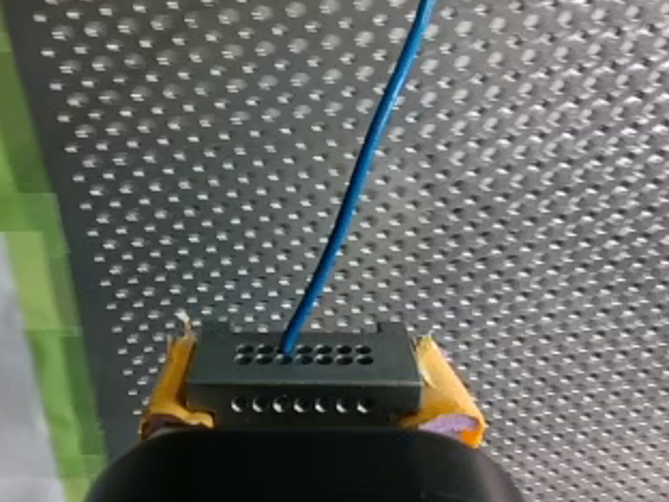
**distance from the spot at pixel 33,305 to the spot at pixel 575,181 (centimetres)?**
About 39 cm

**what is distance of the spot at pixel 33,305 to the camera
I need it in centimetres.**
About 46 cm

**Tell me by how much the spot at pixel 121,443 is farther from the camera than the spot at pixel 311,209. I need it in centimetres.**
About 8 cm

